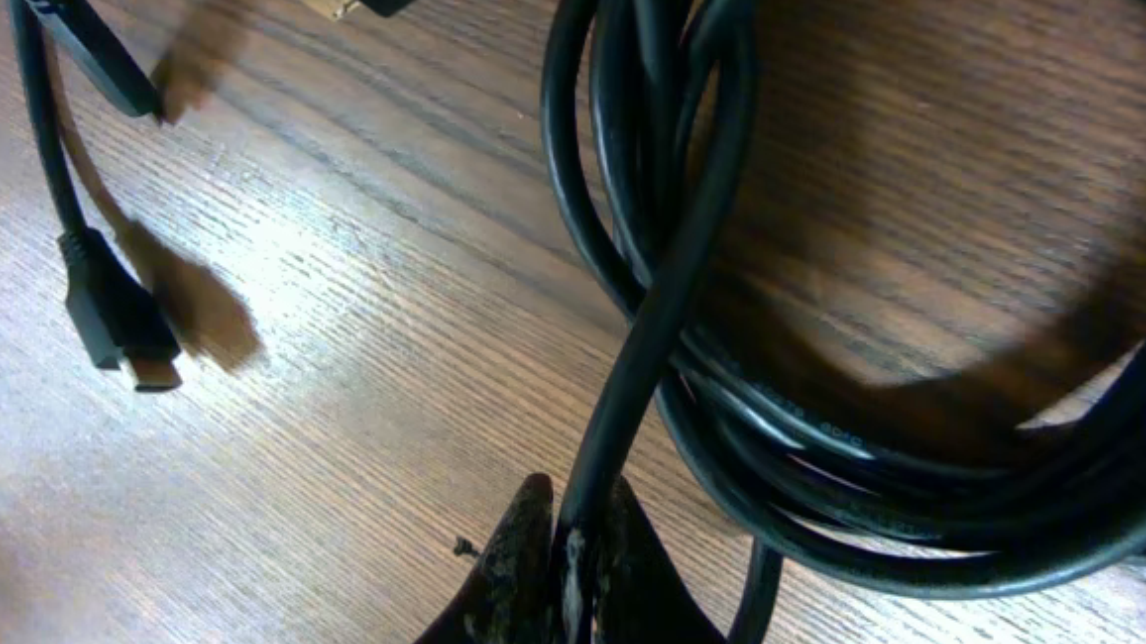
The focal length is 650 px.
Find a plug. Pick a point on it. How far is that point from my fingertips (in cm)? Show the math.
Where the fingertips would meet: at (574, 522), depth: about 9.5 cm
Plug: at (125, 331), depth: about 17.0 cm
Forward = object depth - fingertip depth = 17.0 - 9.5 = 7.5 cm
Right of the fingertips: about -12.0 cm
Down from the fingertips: about -2.3 cm
Straight-line distance = sqrt(forward^2 + right^2 + down^2) = sqrt(7.5^2 + (-12.0)^2 + (-2.3)^2) = 14.3 cm
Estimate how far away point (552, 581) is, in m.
0.07
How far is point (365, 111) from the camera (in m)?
0.14
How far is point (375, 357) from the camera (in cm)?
15.7
